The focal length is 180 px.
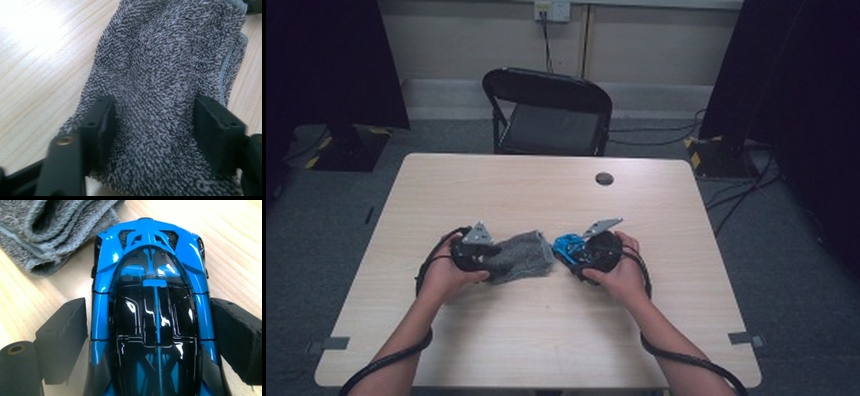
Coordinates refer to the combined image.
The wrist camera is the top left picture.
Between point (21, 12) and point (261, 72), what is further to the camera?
point (21, 12)

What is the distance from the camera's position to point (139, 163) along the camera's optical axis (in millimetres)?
81

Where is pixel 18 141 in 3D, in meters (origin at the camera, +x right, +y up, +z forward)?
(-0.072, -0.027, 0.115)

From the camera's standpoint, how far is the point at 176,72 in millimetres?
100

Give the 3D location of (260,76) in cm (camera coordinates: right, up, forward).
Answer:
(10.2, 1.7, 13.6)

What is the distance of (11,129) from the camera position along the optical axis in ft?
0.391

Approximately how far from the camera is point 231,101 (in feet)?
0.410

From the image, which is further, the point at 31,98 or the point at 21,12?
the point at 21,12

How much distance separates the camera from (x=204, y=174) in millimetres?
76

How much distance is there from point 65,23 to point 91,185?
0.147 meters

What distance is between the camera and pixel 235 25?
11.9 cm

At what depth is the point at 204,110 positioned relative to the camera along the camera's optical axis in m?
0.081

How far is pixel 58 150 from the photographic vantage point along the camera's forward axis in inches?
2.44

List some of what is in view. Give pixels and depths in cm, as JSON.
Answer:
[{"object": "grey towel", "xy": [168, 53], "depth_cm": 10.5}]

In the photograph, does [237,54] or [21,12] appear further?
[21,12]

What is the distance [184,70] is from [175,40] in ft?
0.068

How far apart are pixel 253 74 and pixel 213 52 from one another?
0.051m
